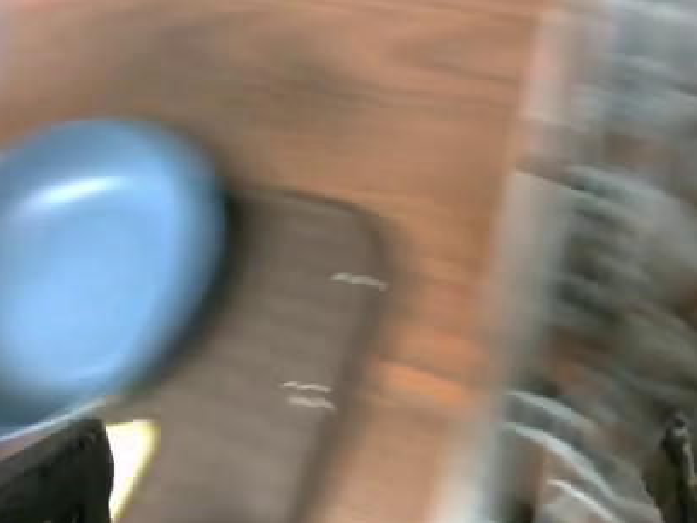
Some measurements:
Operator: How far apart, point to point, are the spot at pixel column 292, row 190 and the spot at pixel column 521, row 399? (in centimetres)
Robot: 19.8
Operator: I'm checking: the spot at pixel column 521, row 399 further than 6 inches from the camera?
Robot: Yes.
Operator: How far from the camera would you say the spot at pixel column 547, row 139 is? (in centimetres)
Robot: 34.7
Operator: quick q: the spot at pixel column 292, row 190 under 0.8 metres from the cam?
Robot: Yes.
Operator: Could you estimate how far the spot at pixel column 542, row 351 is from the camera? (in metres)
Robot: 0.288
